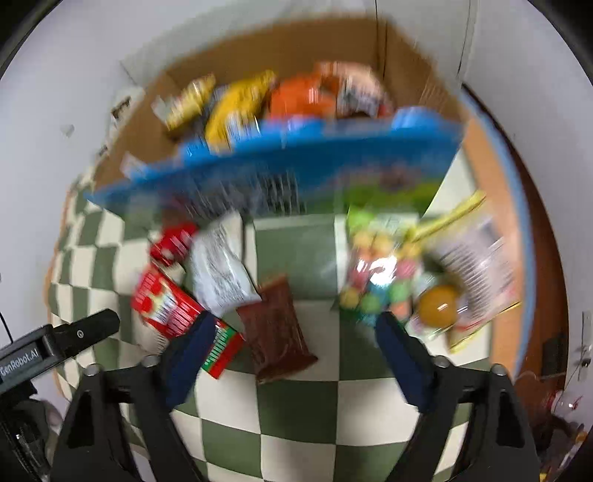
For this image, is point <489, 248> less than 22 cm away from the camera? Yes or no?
yes
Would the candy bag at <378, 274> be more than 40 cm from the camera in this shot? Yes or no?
no
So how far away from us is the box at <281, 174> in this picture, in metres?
0.139 m
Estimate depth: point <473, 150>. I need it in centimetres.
17.5 cm
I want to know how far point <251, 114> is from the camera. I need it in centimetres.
22.4 cm
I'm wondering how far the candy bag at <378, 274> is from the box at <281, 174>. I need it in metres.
0.104 m
